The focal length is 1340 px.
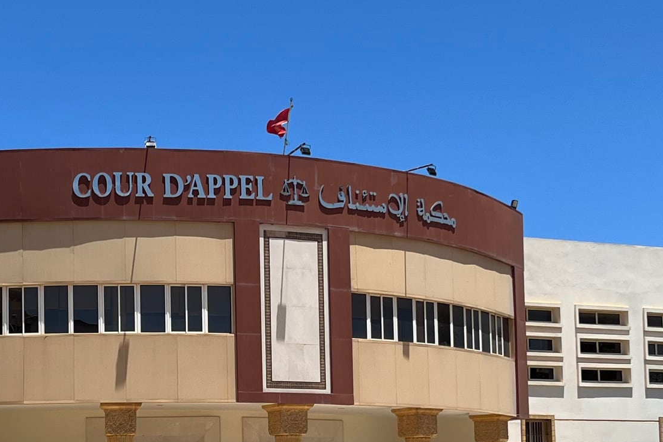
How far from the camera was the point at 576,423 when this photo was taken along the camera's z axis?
139ft

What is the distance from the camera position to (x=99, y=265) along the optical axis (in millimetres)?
30556

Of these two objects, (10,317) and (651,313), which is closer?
(10,317)

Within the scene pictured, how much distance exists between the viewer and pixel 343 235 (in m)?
32.8

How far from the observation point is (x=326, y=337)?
32.1 meters

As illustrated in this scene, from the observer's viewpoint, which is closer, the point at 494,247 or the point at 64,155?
the point at 64,155

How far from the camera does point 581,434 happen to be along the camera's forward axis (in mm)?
42463

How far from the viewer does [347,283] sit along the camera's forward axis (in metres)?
32.6

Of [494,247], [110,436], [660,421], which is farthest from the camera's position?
[660,421]

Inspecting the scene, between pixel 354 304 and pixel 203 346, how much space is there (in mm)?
4207

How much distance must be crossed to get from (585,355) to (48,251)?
19314 millimetres

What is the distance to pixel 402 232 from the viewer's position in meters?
34.0

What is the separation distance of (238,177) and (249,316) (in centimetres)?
333

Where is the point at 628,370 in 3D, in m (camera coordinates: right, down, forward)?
(9.48, 4.78, 43.60)

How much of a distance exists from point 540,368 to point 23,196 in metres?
18.7

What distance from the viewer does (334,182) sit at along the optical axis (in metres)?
33.0

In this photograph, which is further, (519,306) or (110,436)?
(519,306)

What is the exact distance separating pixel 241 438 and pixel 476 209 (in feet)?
29.0

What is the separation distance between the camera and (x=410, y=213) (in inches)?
1352

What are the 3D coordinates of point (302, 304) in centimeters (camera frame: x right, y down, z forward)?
(-68, 200, 3200)

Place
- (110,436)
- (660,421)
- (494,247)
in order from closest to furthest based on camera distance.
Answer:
(110,436) < (494,247) < (660,421)

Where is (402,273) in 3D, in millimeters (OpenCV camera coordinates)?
(1786, 1325, 33981)

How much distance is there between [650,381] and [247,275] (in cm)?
1790
